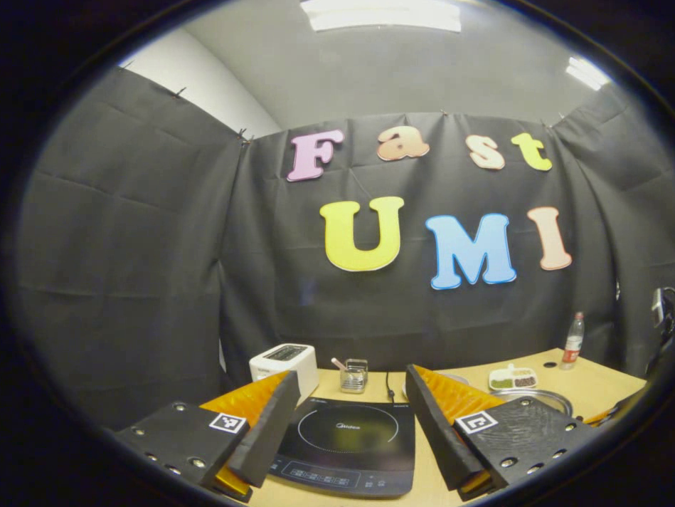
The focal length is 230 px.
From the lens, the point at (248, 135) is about 1.40 m away.
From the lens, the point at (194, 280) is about 0.86 m away.
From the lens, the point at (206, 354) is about 0.78 m away.
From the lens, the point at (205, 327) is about 0.83 m away.
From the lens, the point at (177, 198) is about 0.85 m away.
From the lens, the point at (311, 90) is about 2.02 m away.
